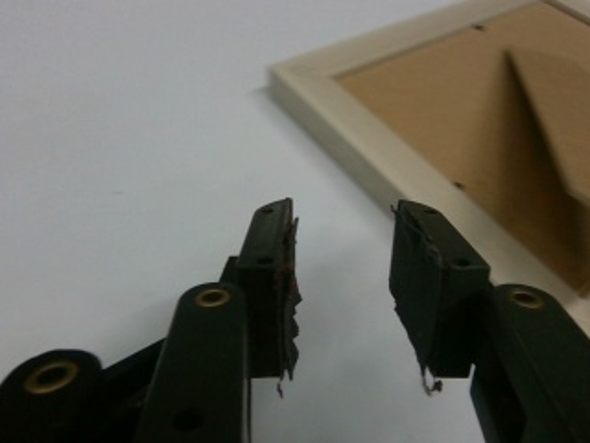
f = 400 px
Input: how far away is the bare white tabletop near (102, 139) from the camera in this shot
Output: It's roughly 20.1 cm from the lens.
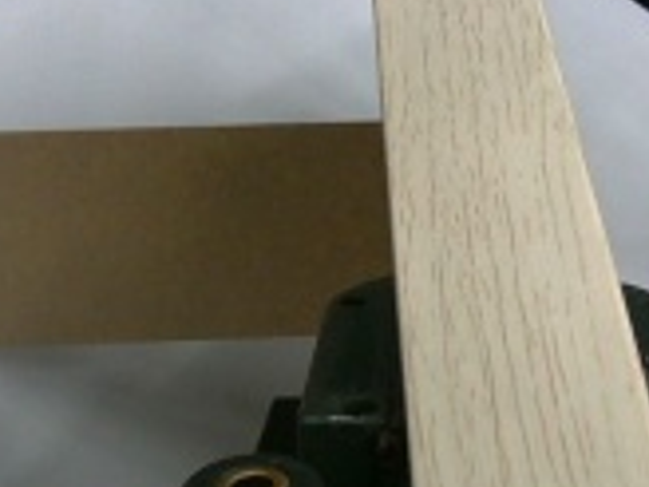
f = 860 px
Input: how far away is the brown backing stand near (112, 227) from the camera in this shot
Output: It's roughly 24.6 cm from the lens.
